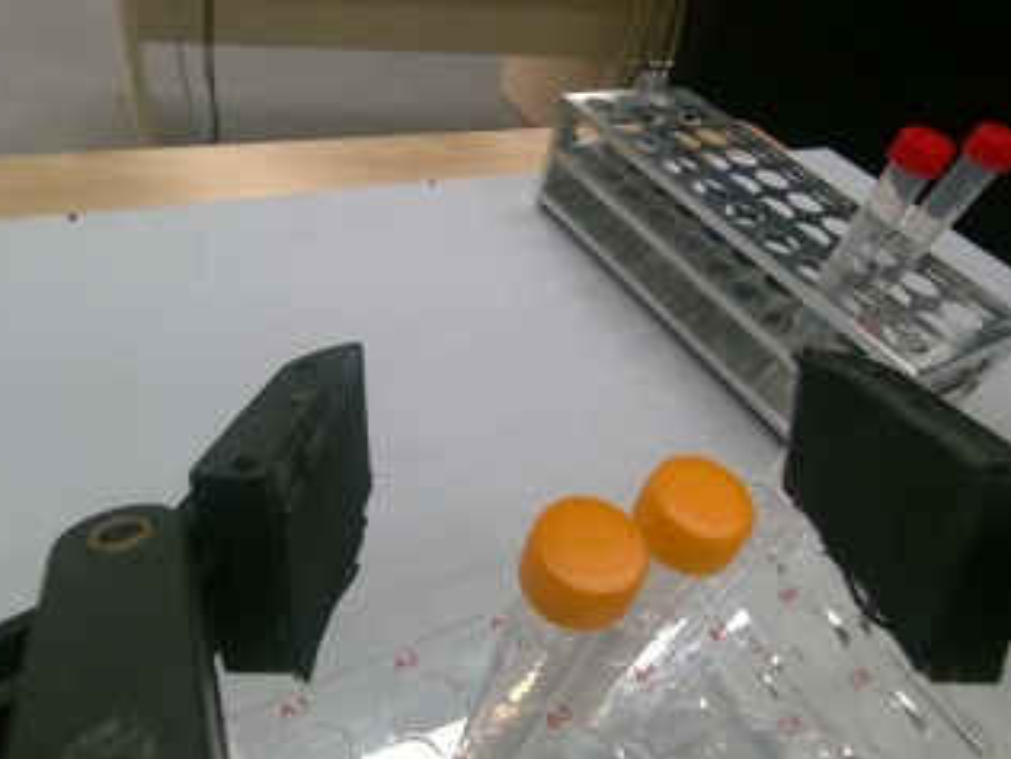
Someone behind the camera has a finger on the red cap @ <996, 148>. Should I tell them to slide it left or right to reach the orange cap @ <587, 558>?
left
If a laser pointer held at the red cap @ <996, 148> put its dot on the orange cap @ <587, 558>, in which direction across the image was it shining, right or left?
left
